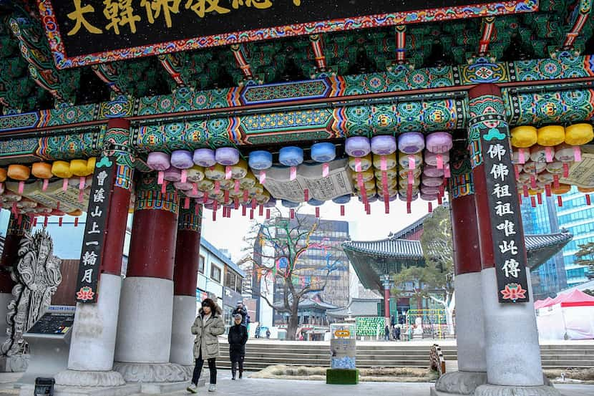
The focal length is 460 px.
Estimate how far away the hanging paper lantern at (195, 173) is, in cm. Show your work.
Endpoints: (187, 174), (204, 173)
Physical size ≈ 29.3 cm
Size in pixels = √((204 − 187)² + (174 − 173)²) = 17 px
Distance from the camera = focal length × physical size / size in pixels = 460 × 29.3 / 17 = 792.8 cm
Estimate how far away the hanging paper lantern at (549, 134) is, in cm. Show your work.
Endpoints: (537, 135), (565, 135)
Physical size ≈ 38.1 cm
Size in pixels = 565 − 537 = 28 px
Distance from the camera = focal length × physical size / size in pixels = 460 × 38.1 / 28 = 625.9 cm
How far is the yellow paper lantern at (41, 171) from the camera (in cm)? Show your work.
Endpoints: (30, 170), (51, 170)
Physical size ≈ 35.7 cm
Size in pixels = 51 − 30 = 21 px
Distance from the camera = focal length × physical size / size in pixels = 460 × 35.7 / 21 = 782.0 cm
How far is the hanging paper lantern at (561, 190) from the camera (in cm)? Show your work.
Endpoints: (551, 191), (571, 186)
Physical size ≈ 38.6 cm
Size in pixels = √((571 − 551)² + (191 − 186)²) = 21 px
Distance from the camera = focal length × physical size / size in pixels = 460 × 38.6 / 21 = 845.5 cm
